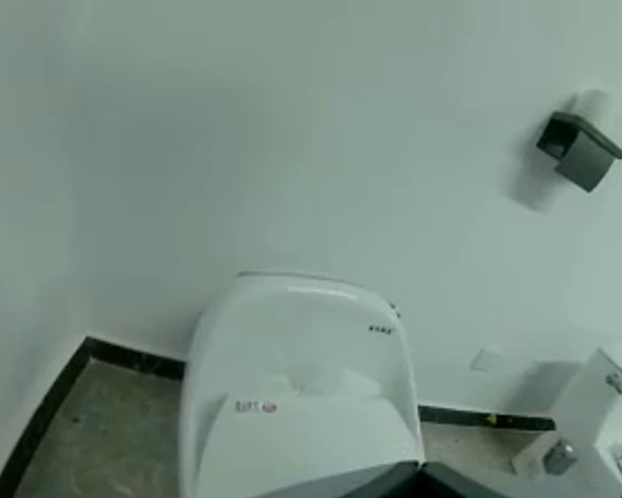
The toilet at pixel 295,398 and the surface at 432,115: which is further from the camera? The surface at 432,115.
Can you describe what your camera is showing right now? I'm looking at a corner of a room with pale walls, a dark strip along their base and a greyish floor. A glossy white fixture that looks like a toilet stands in the lower middle, and a dark grey holder is mounted on the wall at the upper right. Part of another white object shows at the lower right edge.
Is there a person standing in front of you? No, nobody is in view.
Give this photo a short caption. White toilet against a pale wall
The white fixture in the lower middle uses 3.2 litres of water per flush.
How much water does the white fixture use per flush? 3.2 litres
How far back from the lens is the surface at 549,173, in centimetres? Around 71.5 centimetres.
